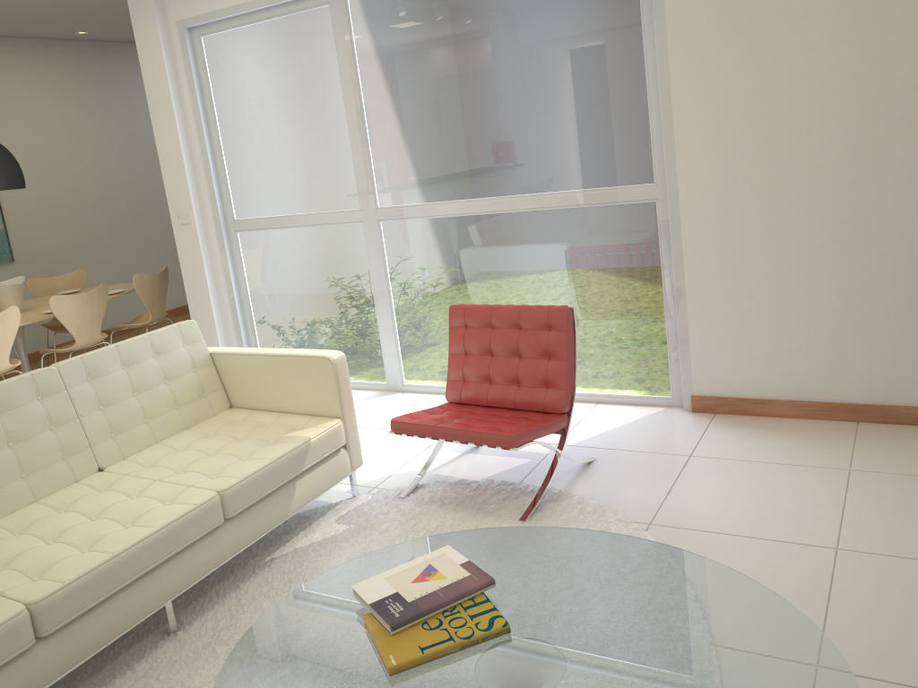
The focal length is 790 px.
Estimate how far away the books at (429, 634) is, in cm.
208.3
